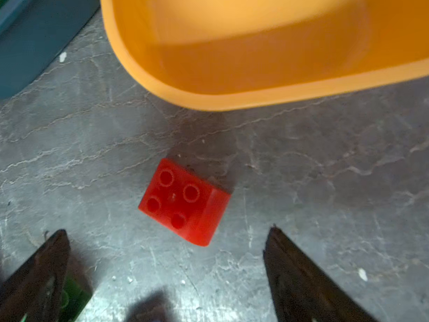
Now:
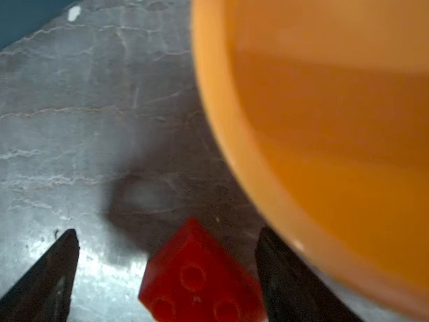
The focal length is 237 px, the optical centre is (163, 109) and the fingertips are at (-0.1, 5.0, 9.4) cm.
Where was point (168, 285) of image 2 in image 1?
[153, 189]
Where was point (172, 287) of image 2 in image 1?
[155, 189]
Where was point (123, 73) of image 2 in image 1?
[100, 82]
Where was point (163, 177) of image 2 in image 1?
[139, 139]
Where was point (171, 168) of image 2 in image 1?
[142, 131]
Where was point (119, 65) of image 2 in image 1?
[96, 79]
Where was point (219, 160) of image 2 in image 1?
[170, 116]
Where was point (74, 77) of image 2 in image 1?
[70, 94]
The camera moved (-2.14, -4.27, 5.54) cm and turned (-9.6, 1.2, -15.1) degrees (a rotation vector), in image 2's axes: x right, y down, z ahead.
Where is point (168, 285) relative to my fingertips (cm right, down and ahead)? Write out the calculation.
In image 1: (153, 189)
Lens distortion: small
With the camera's turn undone = (153, 189) rotated by (9.6, -1.2, 15.1) degrees = (134, 142)
Parallax in y = 142 - 285 = -143 px
Pixels from centre = 142 - 109 = 33 px
Depth = (focal length * move down - pixels from centre * move ahead) / parallax = (237 * (-4.27) - 33 * 5.54) / (-143) = (-1011.99 - 182.82) / (-143) = -1194.81 / (-143) = 8.4 cm
Right of the camera: about 0.2 cm
Down from the camera: about 5.9 cm
Offset = (right, down, depth) - fingertips = (0.2, 5.9, 8.4) - (-0.1, 5.0, 9.4) = (0.3, 0.9, -1.0) cm
If I closed now, would that point be between the fingertips? yes
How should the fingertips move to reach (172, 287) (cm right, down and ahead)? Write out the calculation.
In image 1: (155, 189)
Lens distortion: small
With the camera's turn undone = (155, 189) rotated by (9.6, -1.2, 15.1) degrees = (136, 142)
Parallax in y = 142 - 287 = -145 px
Pixels from centre = 142 - 109 = 33 px
Depth = (focal length * move down - pixels from centre * move ahead) / parallax = (237 * (-4.27) - 33 * 5.54) / (-145) = (-1011.99 - 182.82) / (-145) = -1194.81 / (-145) = 8.2 cm
Right of the camera: about 0.3 cm
Down from the camera: about 5.8 cm
Offset = (right, down, depth) - fingertips = (0.3, 5.8, 8.2) - (-0.1, 5.0, 9.4) = (0.4, 0.8, -1.2) cm
If I closed now, would that point be between the fingertips? yes
